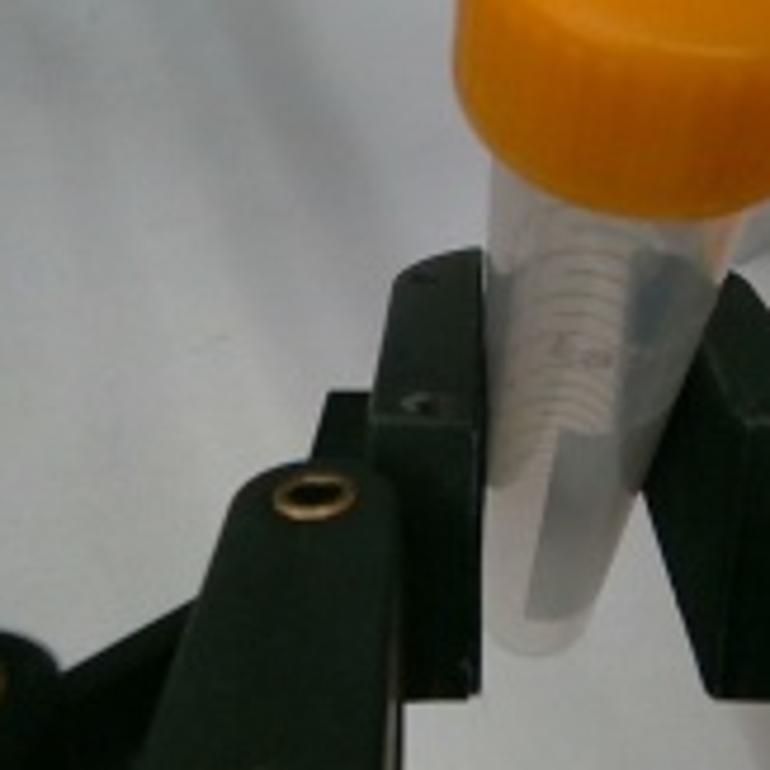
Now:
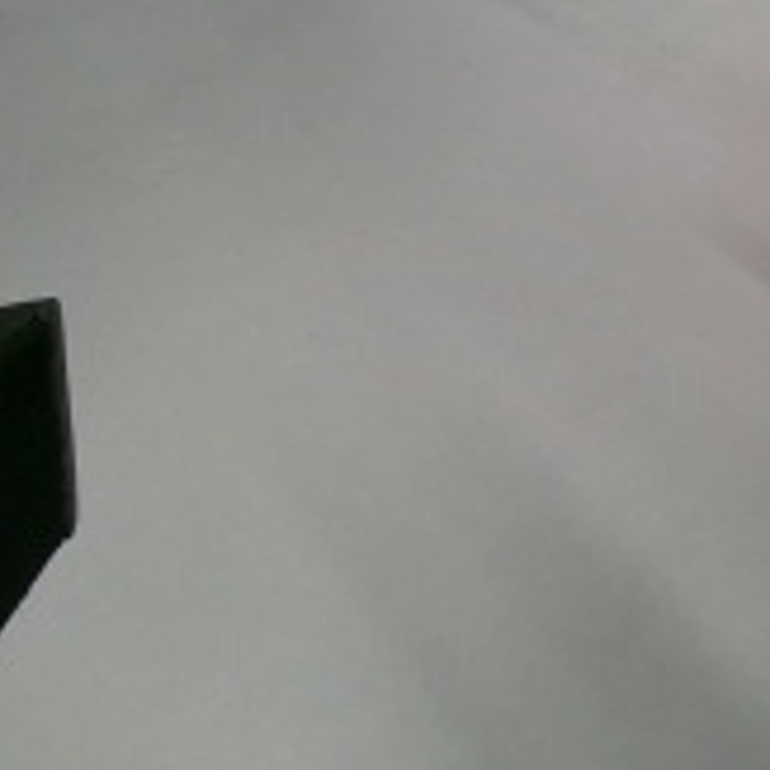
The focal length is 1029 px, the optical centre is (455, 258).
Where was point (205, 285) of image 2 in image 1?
[218, 508]
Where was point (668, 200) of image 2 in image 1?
hidden
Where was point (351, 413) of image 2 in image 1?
hidden
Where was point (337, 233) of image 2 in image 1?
hidden
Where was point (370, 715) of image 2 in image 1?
out of view
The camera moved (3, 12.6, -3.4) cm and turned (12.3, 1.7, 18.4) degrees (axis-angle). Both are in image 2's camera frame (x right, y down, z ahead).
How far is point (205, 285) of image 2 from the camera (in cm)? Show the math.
Match in image 1: (218, 508)
Lens distortion: small
Corrected for the turn = (218, 508) rotated by (-12.3, -1.7, -18.4) degrees = (301, 834)
Disparity in y = 834 - 285 = 549 px
Pixels from centre = 834 - 258 = 576 px
Depth = (focal length * move down - pixels from centre * move ahead) / disparity = (1029 * 12.6 - 576 * (-3.4)) / 549 = (12965.4 - (-1958.4)) / 549 = 14923.8 / 549 = 27.2 cm
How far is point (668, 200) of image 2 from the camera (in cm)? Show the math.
Match in image 1: hidden, so can't triangulate
Estimated depth ~ 25.4 cm
